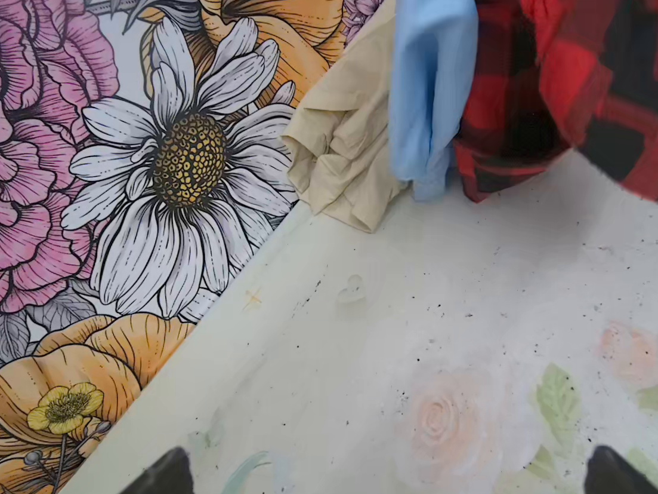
Quick one: depth of pixel x=492, y=386? Report lengths in inches. Return JSON. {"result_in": 11.9}
Depth of pixel x=331, y=295 from the viewer? Report lengths in inches. Return JSON. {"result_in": 17.5}
Pixel x=313, y=374 — depth? Report lengths in inches. Return JSON. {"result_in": 15.7}
Camera-to-pixel x=584, y=305 range? Report lengths in inches. Return JSON. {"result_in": 11.6}
